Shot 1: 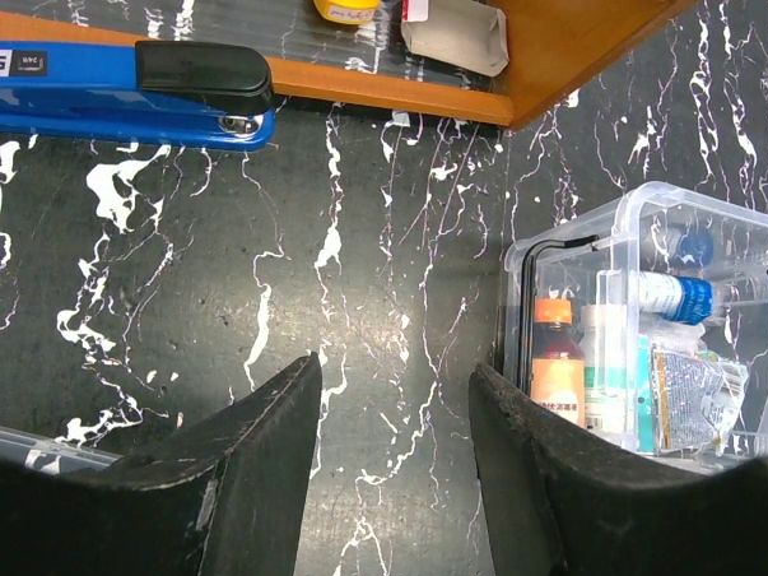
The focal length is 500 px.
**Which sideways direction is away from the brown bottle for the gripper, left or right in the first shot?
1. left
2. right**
1. left

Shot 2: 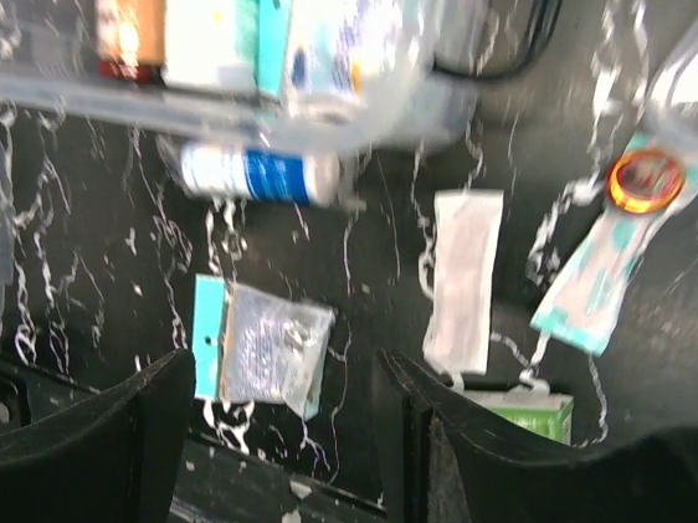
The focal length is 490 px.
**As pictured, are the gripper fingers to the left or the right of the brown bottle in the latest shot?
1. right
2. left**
1. right

